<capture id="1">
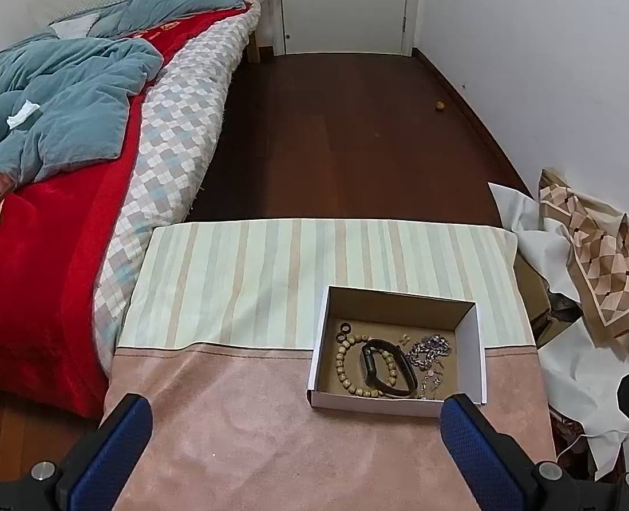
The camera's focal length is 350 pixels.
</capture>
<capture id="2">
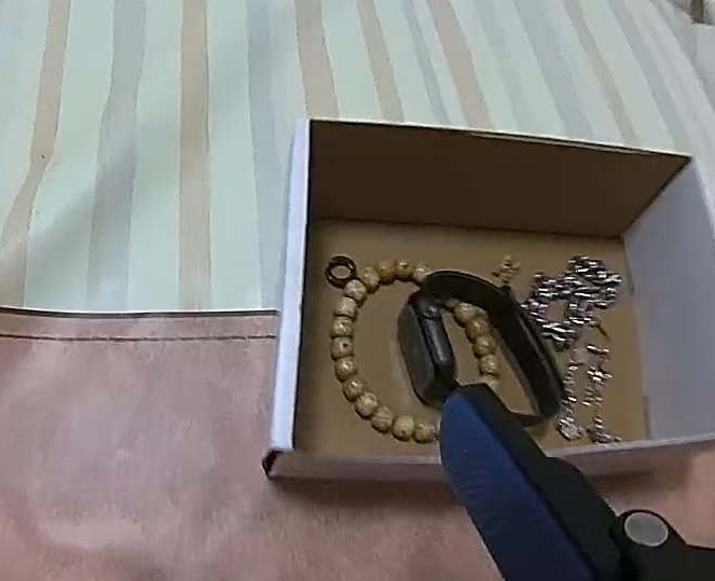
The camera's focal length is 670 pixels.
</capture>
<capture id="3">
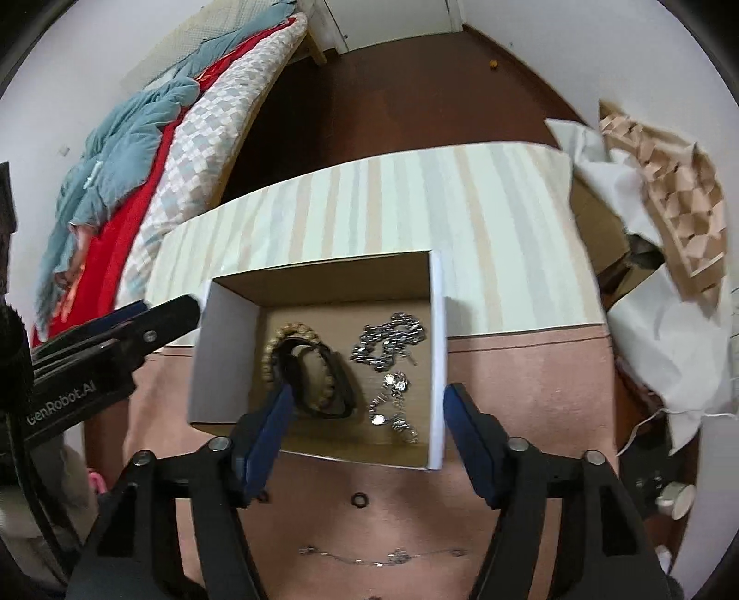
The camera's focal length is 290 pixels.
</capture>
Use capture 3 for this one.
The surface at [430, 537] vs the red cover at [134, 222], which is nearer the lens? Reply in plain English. When the surface at [430, 537] and the red cover at [134, 222] are compared by distance to the camera, the closer is the surface at [430, 537].
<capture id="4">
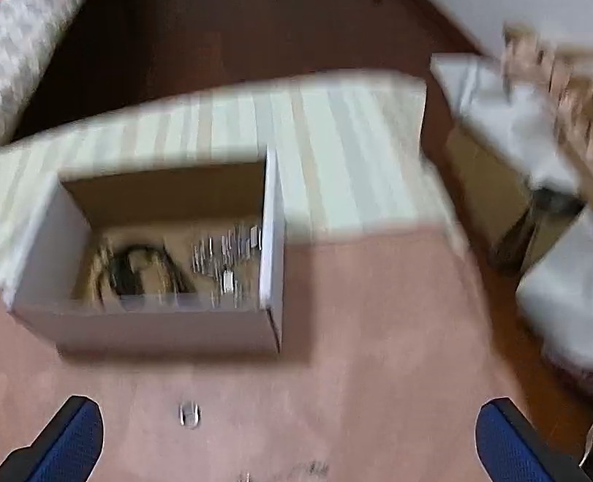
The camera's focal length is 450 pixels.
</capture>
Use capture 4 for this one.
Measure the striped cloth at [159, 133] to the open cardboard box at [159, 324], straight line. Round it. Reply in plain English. A straight line from the striped cloth at [159, 133] to the open cardboard box at [159, 324] would be 0.25 m long.
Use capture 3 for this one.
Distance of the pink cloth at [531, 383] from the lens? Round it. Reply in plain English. The range from the camera to the pink cloth at [531, 383] is 0.18 m.
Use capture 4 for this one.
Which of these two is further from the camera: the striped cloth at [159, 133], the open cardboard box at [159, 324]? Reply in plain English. Between the striped cloth at [159, 133] and the open cardboard box at [159, 324], the greater distance from the camera belongs to the striped cloth.
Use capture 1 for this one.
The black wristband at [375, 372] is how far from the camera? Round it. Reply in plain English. The camera's distance to the black wristband at [375, 372] comes out to 0.37 m.
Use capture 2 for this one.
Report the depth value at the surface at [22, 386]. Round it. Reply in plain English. The photo places the surface at [22, 386] at a depth of 0.25 m.
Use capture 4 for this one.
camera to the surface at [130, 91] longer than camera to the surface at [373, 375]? Yes
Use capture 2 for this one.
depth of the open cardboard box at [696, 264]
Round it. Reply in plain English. The distance from the camera to the open cardboard box at [696, 264] is 0.26 m.
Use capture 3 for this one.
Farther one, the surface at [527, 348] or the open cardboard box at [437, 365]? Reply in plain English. Between the surface at [527, 348] and the open cardboard box at [437, 365], the more distant from the lens is the surface at [527, 348].
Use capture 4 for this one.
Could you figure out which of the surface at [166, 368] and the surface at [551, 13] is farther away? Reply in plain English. Comparing the surface at [166, 368] with the surface at [551, 13], the object at greater depth is the surface at [551, 13].
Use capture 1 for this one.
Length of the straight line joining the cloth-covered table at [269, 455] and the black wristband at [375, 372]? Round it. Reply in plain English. The real-world distance between the cloth-covered table at [269, 455] and the black wristband at [375, 372] is approximately 0.15 m.
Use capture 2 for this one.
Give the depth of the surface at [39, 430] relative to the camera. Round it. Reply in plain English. The estimated depth of the surface at [39, 430] from the camera is 0.24 m.
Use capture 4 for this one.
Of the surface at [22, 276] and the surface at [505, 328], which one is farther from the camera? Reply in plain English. Seen from the camera, of the surface at [505, 328] and the surface at [22, 276] the further one is the surface at [505, 328].
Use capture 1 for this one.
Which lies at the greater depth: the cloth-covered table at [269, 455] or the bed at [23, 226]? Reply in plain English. Measured from the camera, the farther of the cloth-covered table at [269, 455] and the bed at [23, 226] is the bed.
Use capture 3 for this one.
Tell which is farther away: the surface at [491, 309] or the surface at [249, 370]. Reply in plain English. Of the surface at [491, 309] and the surface at [249, 370], the one farther from the camera is the surface at [249, 370].
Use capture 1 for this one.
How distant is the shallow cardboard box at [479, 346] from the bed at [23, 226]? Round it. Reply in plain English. From the bed at [23, 226] to the shallow cardboard box at [479, 346] it is 0.74 m.
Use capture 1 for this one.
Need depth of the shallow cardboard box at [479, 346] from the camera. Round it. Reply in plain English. The z-distance from the camera to the shallow cardboard box at [479, 346] is 0.34 m.
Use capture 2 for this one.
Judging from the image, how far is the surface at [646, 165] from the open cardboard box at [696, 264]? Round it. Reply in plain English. Straight-line distance, the surface at [646, 165] to the open cardboard box at [696, 264]: 0.05 m.
